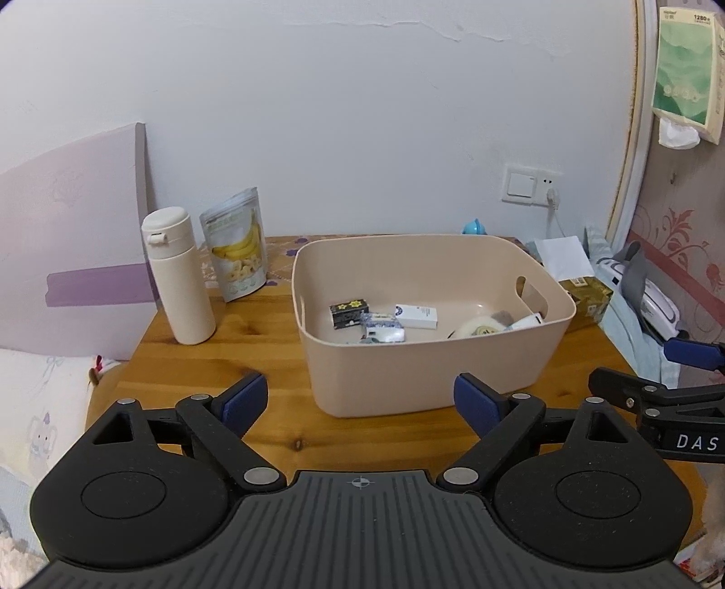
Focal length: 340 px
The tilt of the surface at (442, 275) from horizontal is 84 degrees.
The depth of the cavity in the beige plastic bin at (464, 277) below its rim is 11.5 cm.
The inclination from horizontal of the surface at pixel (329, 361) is 85 degrees.
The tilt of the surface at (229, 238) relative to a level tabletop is 80 degrees.
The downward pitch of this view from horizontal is 34 degrees.
